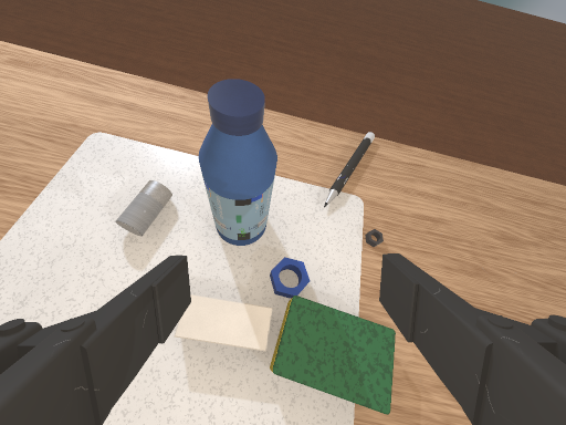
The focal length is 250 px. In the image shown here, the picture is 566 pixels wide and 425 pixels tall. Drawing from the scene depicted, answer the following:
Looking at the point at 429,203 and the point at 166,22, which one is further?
the point at 166,22

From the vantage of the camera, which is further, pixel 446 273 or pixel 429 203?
pixel 429 203

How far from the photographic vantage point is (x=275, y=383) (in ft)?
0.650

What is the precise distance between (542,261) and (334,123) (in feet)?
5.277

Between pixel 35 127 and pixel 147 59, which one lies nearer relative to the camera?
pixel 35 127

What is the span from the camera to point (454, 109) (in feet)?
6.614

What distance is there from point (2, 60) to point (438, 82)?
8.911 ft

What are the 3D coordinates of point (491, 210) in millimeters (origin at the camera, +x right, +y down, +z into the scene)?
(268, -2, 315)

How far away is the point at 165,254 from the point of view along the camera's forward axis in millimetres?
235

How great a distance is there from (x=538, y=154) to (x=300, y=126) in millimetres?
2494

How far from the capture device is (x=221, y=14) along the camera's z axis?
223.2 centimetres

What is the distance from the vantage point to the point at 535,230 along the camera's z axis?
0.309m

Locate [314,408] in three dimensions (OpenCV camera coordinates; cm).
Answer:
(2.5, 15.5, 19.3)

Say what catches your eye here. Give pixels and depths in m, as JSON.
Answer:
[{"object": "marker", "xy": [349, 167], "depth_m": 0.301}, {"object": "nut", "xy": [294, 268], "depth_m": 0.235}, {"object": "battery", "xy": [145, 208], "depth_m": 0.229}, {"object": "box", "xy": [226, 323], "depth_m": 0.192}, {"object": "bottle", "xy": [238, 162], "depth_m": 0.147}, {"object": "sponge", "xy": [336, 353], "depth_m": 0.188}]

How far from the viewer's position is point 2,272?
210 mm

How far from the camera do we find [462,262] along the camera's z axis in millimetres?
274

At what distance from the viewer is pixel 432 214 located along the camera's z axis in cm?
30.0

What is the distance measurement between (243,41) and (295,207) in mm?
2330
